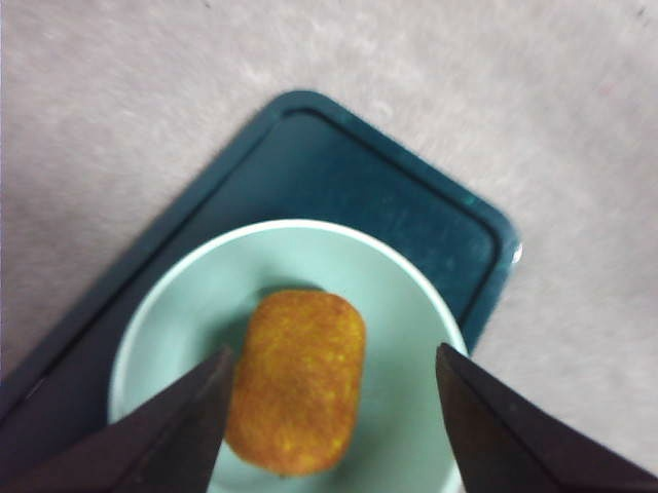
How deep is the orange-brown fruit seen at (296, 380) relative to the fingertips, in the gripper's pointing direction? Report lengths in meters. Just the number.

0.036

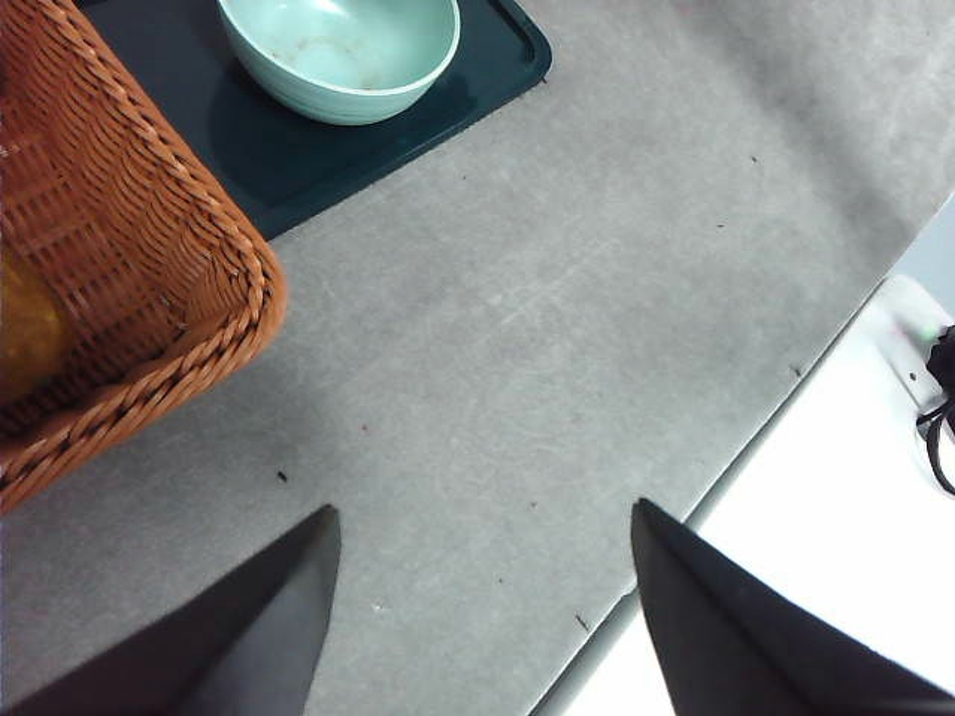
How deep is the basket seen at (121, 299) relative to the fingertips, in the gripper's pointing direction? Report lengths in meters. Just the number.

0.183

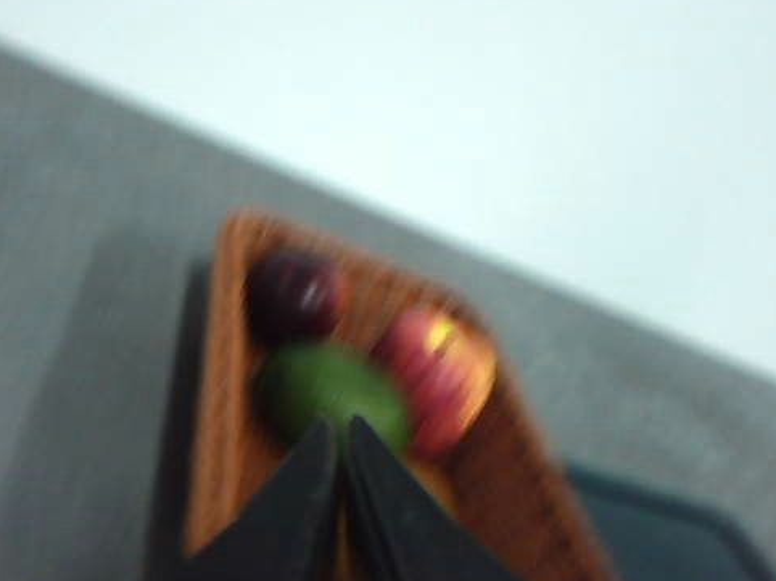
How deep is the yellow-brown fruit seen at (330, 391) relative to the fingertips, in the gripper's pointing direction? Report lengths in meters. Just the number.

0.204

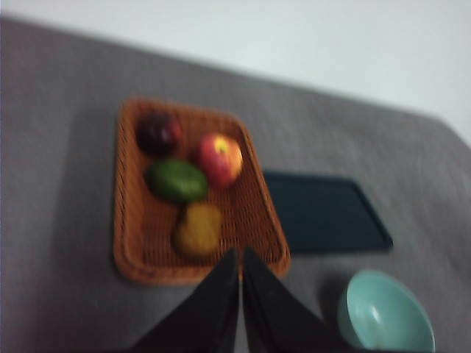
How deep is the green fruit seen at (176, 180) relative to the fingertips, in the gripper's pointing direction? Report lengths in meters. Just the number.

0.285

